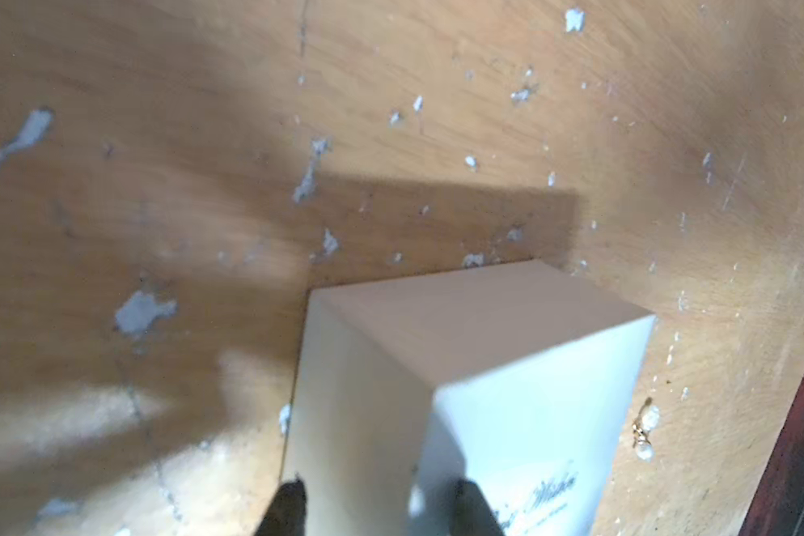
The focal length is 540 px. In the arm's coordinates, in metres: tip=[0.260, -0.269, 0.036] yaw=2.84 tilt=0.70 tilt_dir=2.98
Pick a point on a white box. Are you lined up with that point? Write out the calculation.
White box: pixel (453, 363)
Spot straight below the gripper: (359, 502)
Error right in the image ≈ 0.014 m
Error up in the image ≈ 0.025 m
Image right, in the arm's axes = (cos(yaw), sin(yaw)) = (cos(2.84), sin(2.84)) = (-0.955, 0.297)
Image up, in the arm's axes = (-sin(yaw), cos(yaw)) = (-0.297, -0.955)
Move = error right * image right + error up * image up = 0.014 * (-0.955, 0.297) + 0.025 * (-0.297, -0.955) = (-0.021, -0.020) m
Goal = tip + move = (0.260, -0.269) + (-0.021, -0.020) = (0.239, -0.289) m
Length of the move = sqrt((-0.021)^2 + (-0.020)^2) = 0.029 m
Lined up (within 0.02 m)? 0.029 >= 0.02, so no
